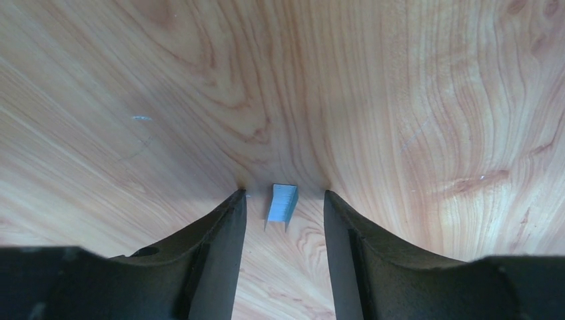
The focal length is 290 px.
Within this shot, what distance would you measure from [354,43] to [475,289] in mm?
76

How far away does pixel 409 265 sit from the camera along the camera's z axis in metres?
0.060

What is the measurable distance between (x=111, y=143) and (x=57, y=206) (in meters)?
0.068

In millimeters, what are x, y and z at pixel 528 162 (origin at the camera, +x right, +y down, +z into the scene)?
(116, 0, 137)

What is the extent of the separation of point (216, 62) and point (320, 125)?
0.046 meters

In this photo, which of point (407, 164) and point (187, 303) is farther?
point (407, 164)

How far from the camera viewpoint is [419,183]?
5.79 inches

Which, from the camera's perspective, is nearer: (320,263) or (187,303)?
(187,303)

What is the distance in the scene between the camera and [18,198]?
0.147m

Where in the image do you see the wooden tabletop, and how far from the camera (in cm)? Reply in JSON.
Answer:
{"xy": [400, 100], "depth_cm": 10.7}

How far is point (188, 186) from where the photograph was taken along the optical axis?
143 millimetres

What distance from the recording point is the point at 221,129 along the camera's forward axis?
116 mm

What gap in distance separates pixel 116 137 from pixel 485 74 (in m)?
0.141

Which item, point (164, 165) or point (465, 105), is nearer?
point (465, 105)

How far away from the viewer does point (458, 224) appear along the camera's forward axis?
0.181 meters

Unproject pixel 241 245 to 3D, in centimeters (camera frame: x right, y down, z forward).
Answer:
(-2.1, 3.8, 13.3)

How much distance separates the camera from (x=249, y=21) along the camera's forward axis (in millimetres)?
84

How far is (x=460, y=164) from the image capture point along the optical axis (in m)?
0.137
